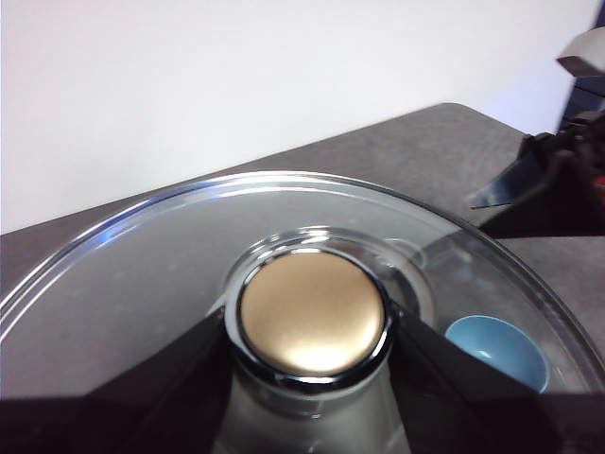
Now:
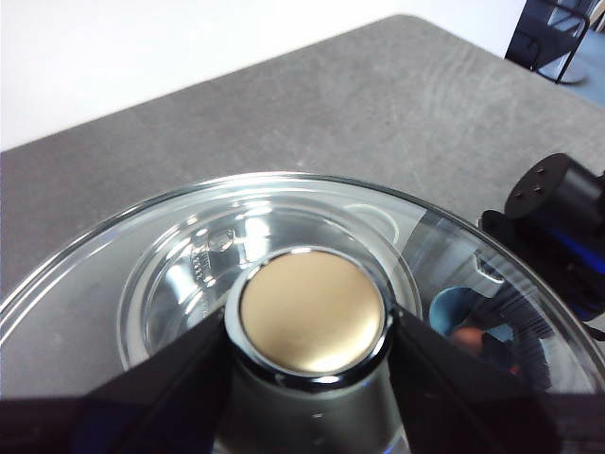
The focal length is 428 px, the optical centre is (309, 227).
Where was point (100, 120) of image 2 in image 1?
[199, 179]
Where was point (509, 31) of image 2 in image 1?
[553, 118]
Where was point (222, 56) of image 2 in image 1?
[295, 133]
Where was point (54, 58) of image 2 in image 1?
[174, 131]
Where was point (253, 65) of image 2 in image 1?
[319, 141]
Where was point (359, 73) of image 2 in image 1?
[407, 148]
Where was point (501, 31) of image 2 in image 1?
[545, 118]
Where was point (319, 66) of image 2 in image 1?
[374, 143]
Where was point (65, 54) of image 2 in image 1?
[182, 129]
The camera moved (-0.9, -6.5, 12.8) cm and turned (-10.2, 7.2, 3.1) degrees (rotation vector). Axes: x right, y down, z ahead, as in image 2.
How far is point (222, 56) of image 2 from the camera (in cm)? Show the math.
Same point in image 1: (295, 133)
Lens distortion: small
Corrected for the turn = (295, 133) rotated by (10.2, -7.2, -3.1) degrees = (230, 50)
Parallax in x = 230 − 222 = 8 px, too small to triangulate
Depth by eye ≈ 78.7 cm
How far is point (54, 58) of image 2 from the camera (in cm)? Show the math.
Same point in image 1: (174, 131)
Lens distortion: small
Corrected for the turn = (174, 131) rotated by (10.2, -7.2, -3.1) degrees = (94, 49)
Parallax in x = 94 − 54 = 40 px
Pixels from centre = 94 − 309 = -215 px
Depth = (focal length × move right − pixels from centre × move ahead) / parallax = (428 × (-0.9) − (-215) × 12.8) / 40 = (-385.2 − (-2752)) / 40 = 2366.8 / 40 = 59.2 cm
